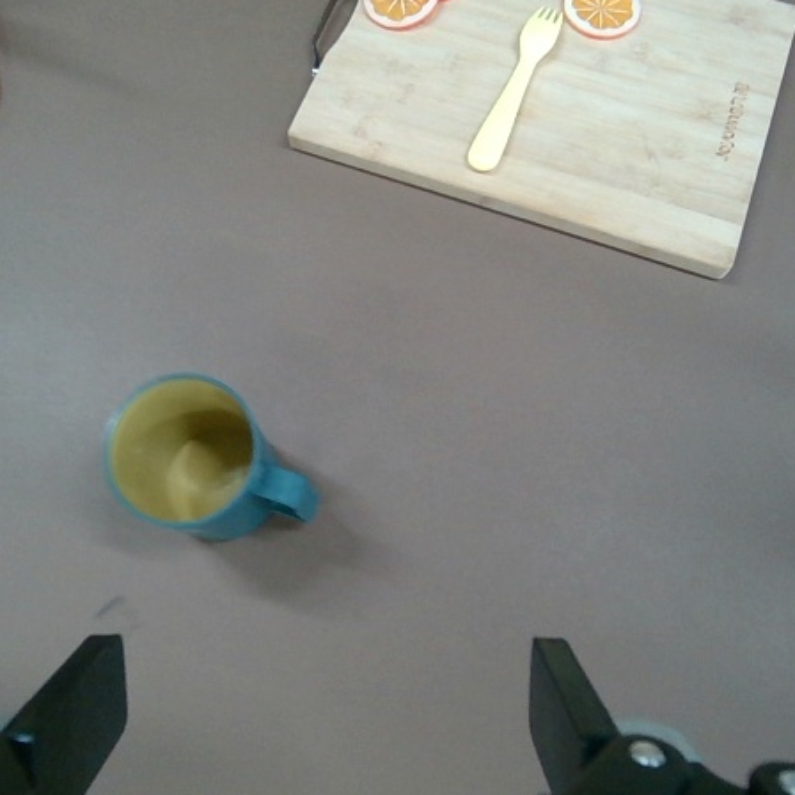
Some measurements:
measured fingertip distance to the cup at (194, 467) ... 295mm
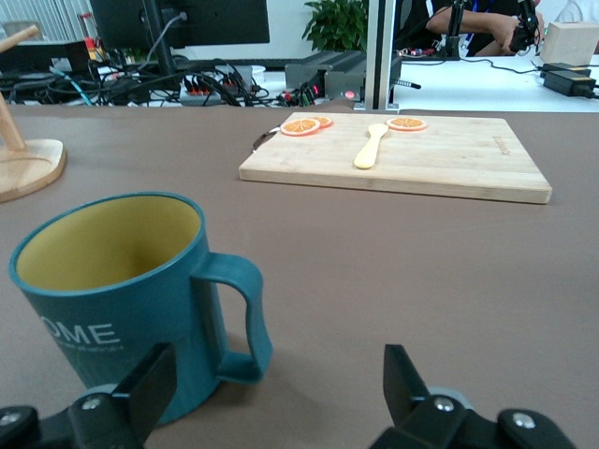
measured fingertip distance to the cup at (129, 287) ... 73mm
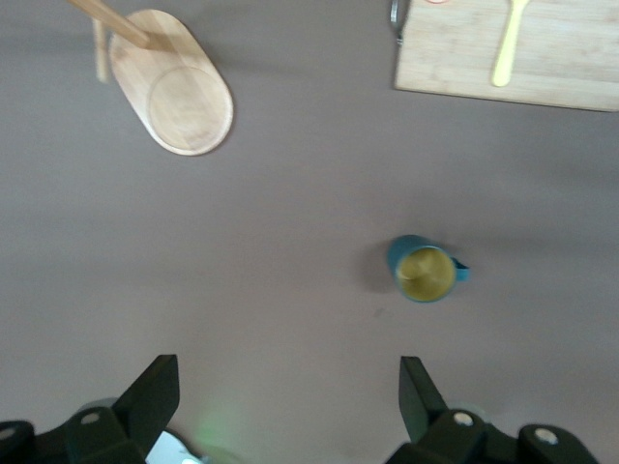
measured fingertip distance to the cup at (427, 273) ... 435mm
